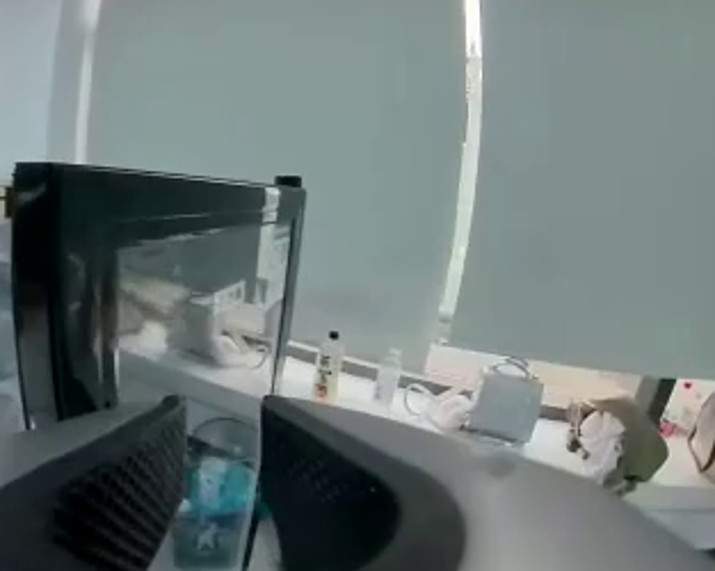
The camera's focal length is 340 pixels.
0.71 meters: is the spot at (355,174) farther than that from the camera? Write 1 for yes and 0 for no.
1
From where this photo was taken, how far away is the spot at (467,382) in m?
approximately 1.26 meters
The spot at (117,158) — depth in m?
approximately 1.33 meters
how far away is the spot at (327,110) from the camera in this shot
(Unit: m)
approximately 1.13 meters
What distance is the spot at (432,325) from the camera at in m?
approximately 1.24 meters
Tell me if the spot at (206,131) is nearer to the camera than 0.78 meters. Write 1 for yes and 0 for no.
0
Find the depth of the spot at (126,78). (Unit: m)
approximately 1.22 meters
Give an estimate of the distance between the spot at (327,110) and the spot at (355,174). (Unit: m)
approximately 0.25 meters
